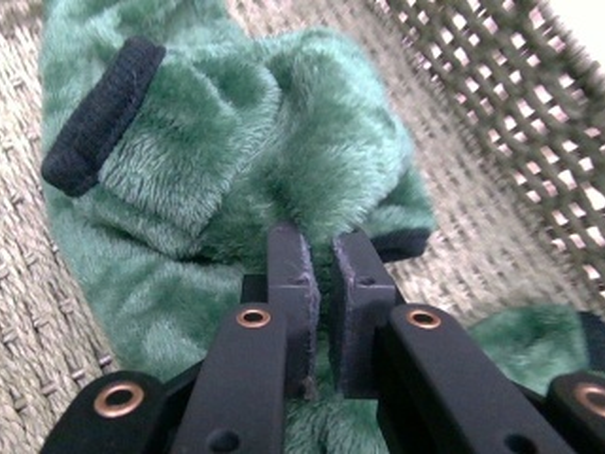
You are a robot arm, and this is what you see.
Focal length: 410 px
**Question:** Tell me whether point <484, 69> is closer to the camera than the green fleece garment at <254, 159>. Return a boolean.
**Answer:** false

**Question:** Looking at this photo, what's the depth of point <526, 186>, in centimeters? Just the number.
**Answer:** 19.0

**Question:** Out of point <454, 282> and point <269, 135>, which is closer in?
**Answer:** point <269, 135>

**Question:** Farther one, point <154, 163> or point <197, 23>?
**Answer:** point <197, 23>

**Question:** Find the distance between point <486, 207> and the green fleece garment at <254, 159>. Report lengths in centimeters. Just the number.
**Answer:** 12.3

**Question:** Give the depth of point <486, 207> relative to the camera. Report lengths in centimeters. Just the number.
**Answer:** 19.6

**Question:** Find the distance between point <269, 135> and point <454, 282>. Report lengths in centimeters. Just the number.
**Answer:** 11.1

